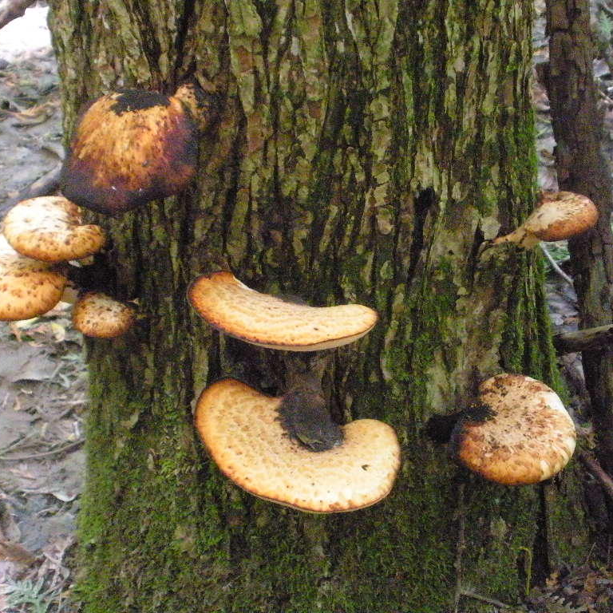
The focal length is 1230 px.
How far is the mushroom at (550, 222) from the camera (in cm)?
120.0
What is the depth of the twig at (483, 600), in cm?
143.9
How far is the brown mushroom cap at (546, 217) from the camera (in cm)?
120.0
